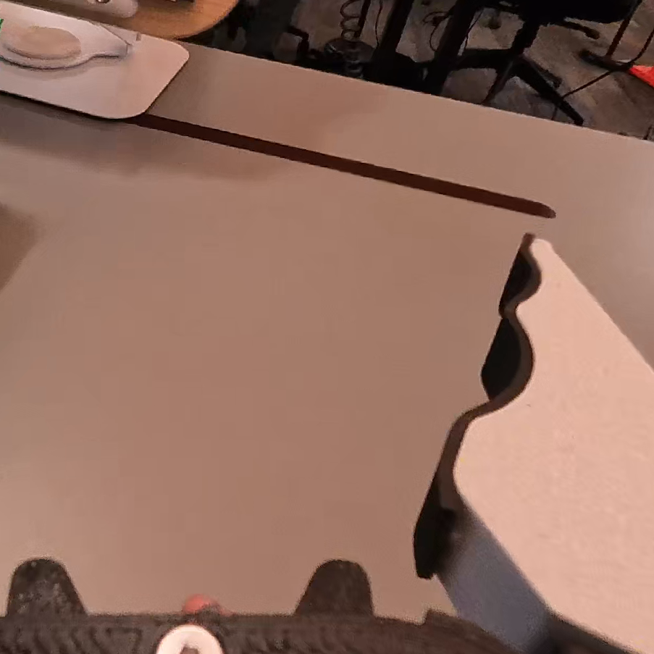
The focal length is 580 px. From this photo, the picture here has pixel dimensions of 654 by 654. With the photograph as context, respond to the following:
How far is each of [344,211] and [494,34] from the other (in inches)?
126.03

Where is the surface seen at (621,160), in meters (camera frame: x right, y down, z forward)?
(0.235, -0.145, 0.548)

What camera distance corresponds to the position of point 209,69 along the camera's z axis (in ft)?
1.616

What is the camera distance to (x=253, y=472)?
24.2 centimetres

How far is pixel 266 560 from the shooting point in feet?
0.722

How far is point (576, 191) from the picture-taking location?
0.490 meters

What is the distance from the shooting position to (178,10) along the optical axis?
1.033 ft

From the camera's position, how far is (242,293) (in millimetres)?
309

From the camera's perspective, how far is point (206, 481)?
23.2 centimetres

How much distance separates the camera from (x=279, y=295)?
1.039 ft

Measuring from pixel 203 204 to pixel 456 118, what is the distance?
0.283 meters

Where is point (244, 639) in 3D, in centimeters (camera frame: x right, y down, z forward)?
(-0.8, 2.7, 5.5)

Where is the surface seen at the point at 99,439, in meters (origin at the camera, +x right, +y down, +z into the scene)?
(-0.093, 0.045, 0.227)

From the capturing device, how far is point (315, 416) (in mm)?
270
